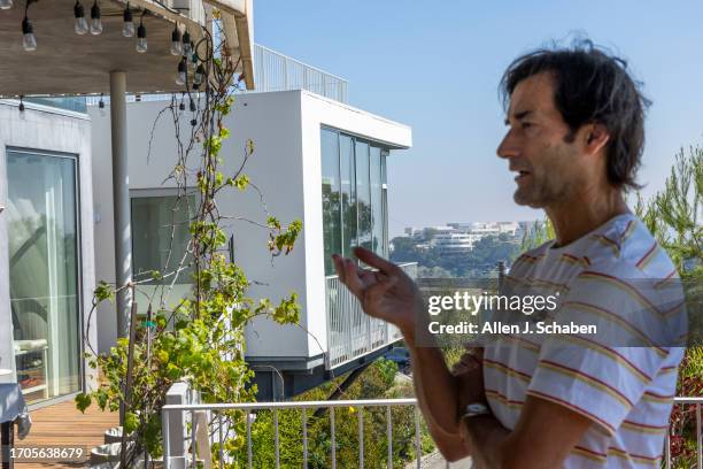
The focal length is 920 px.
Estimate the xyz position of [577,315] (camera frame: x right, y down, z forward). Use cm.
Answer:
(19, 7, 76)

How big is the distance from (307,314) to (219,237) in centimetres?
738

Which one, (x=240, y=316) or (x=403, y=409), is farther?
(x=403, y=409)

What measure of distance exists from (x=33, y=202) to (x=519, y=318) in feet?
27.2

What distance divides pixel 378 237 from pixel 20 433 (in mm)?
9630

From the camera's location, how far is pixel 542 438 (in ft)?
2.46

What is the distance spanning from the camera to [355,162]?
1362 centimetres

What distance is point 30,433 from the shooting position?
278 inches

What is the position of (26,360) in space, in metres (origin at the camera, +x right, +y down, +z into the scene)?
(-2.93, 1.13, 8.33)

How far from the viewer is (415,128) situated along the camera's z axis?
16234 mm

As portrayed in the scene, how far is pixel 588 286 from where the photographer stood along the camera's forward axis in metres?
0.77

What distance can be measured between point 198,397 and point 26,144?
4833 millimetres

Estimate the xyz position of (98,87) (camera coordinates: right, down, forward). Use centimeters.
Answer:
(-188, -109, 686)

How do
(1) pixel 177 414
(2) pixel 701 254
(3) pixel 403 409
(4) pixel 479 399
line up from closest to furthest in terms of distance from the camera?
(4) pixel 479 399
(1) pixel 177 414
(2) pixel 701 254
(3) pixel 403 409

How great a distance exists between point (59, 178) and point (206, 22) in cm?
494

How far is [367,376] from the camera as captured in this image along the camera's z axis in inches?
790

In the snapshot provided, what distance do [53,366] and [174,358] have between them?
5.53 meters

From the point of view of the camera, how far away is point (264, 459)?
8.39m

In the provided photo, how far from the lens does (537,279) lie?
89 cm

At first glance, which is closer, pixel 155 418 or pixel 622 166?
pixel 622 166

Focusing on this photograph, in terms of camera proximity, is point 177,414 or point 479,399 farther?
point 177,414

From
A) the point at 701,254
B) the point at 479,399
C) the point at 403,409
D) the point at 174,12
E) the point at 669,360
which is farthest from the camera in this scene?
the point at 403,409

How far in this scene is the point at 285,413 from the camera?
35.5 ft
